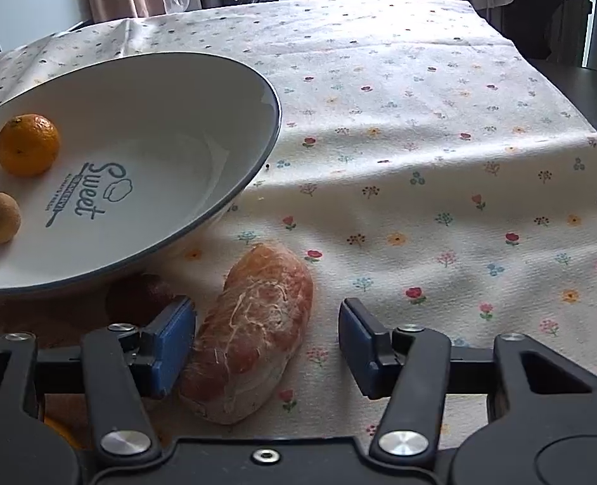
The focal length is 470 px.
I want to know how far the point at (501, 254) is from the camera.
About 19.0 centimeters.
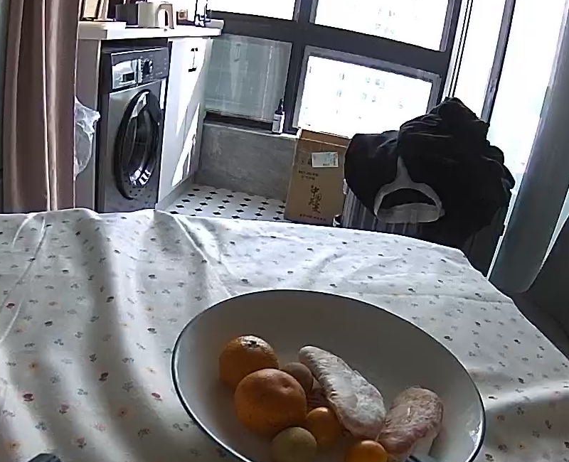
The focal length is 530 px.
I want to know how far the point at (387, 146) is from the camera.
About 140.2 centimeters.
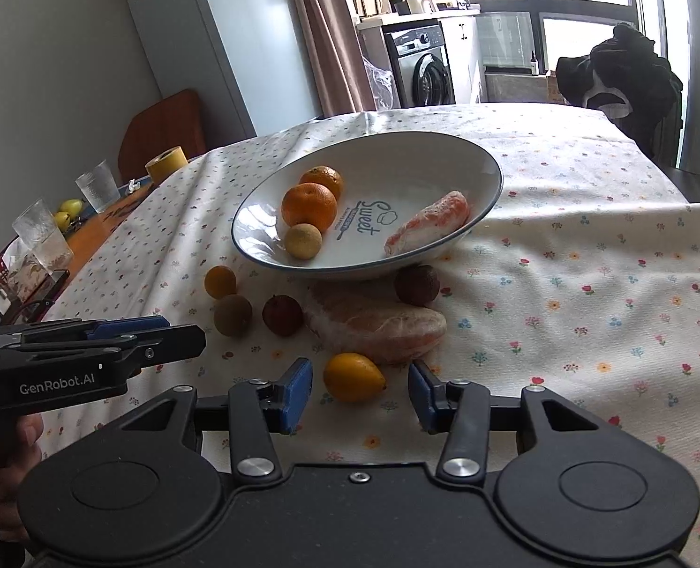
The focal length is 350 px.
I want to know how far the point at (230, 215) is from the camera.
About 36.4 centimeters.
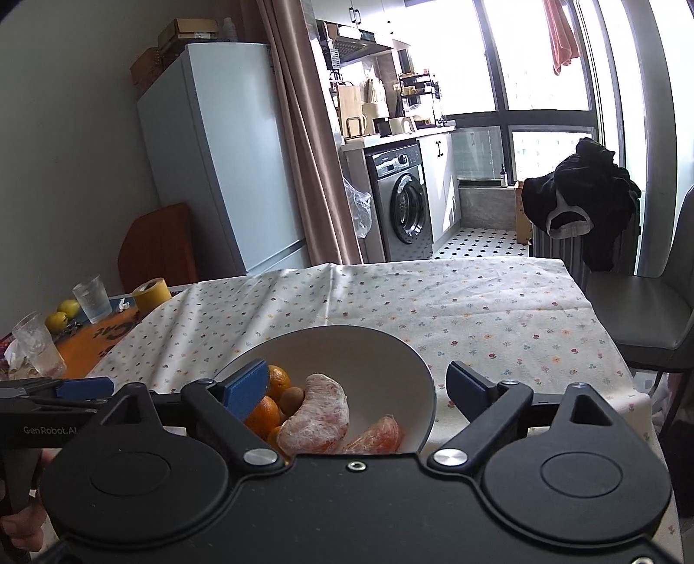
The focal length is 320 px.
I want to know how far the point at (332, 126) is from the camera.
About 126.5 centimeters.
